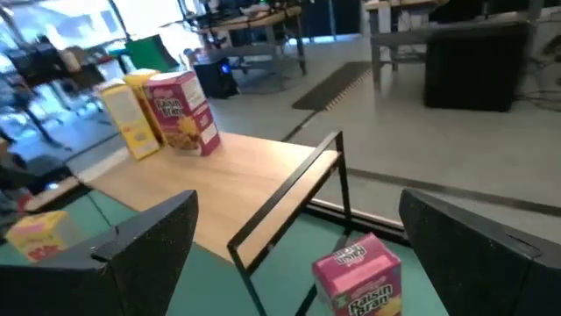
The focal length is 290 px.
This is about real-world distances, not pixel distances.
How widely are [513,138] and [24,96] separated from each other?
4.359m

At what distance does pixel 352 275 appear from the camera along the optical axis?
0.838ft

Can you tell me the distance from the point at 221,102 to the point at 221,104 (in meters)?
0.078

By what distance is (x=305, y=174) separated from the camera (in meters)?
0.360

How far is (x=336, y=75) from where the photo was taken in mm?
3335

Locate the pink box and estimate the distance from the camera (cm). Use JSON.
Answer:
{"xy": [359, 274], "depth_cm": 25.5}

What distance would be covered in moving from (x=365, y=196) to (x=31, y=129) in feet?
11.925

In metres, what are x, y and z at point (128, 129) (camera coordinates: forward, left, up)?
(0.484, 0.266, 0.042)

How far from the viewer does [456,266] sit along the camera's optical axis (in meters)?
0.081

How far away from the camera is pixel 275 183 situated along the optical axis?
0.360m

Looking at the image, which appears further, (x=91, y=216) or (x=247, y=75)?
(x=247, y=75)

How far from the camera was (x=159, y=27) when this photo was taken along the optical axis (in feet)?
11.459

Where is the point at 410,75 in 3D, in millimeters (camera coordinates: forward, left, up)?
(2952, -1254, 802)

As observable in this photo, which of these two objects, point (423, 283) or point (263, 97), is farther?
point (263, 97)

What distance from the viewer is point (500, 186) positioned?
1506 millimetres

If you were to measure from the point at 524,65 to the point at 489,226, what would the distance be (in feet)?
8.510

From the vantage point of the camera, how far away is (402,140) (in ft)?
6.622
